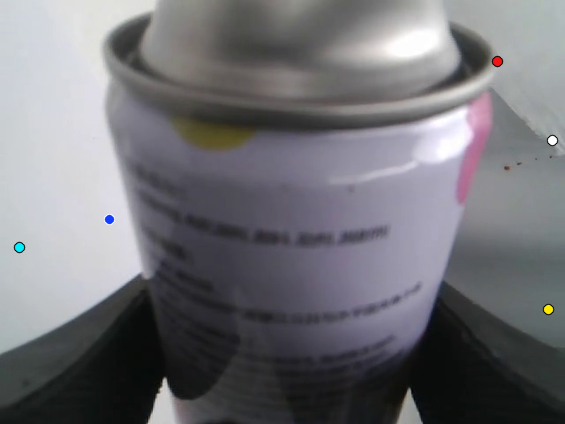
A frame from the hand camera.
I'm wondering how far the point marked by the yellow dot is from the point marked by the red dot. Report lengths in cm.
Approx. 53.9 cm
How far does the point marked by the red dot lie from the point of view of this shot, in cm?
Approx. 69.8 cm
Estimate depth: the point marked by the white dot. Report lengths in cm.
Approx. 72.0 cm
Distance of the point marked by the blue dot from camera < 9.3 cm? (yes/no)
No
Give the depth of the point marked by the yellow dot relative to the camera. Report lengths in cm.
Approx. 91.0 cm
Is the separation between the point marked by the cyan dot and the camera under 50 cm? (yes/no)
Yes
